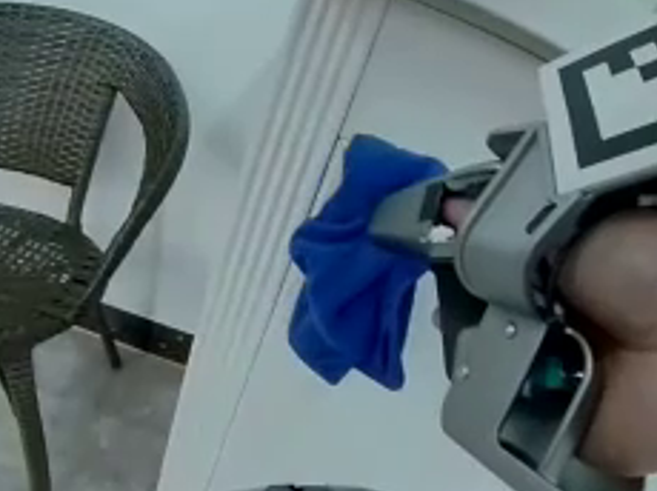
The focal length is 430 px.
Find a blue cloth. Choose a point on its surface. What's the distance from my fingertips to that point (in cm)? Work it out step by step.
Where the fingertips would meet: at (333, 478), depth: about 11.0 cm
Blue cloth: at (352, 306), depth: about 24.7 cm
Forward = object depth - fingertip depth = 24.7 - 11.0 = 13.7 cm
Right of the fingertips: about 2.0 cm
Down from the fingertips: about -3.8 cm
Total distance = sqrt(forward^2 + right^2 + down^2) = sqrt(13.7^2 + 2.0^2 + (-3.8)^2) = 14.4 cm
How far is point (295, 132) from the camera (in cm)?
26.3
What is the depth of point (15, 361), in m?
0.369
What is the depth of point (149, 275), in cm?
88.0
